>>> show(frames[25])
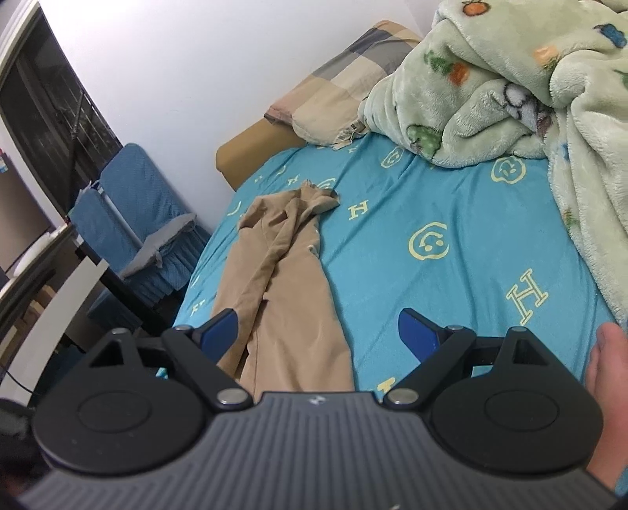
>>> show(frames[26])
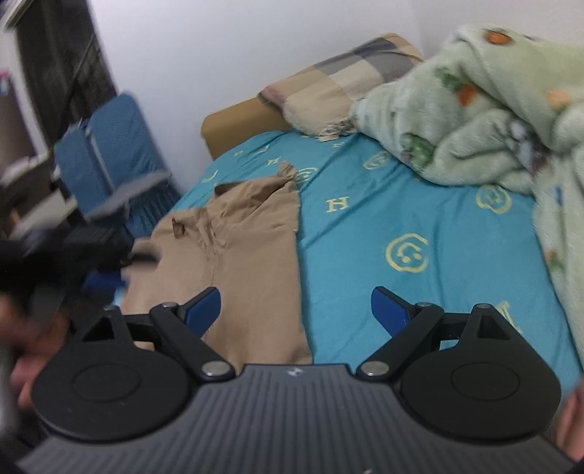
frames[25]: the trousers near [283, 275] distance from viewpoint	43.2 cm
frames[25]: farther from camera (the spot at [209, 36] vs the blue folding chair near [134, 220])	The blue folding chair near [134, 220]
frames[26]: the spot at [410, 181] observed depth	48.9 cm
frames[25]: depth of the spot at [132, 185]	131.4 cm
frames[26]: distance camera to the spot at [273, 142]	96.2 cm
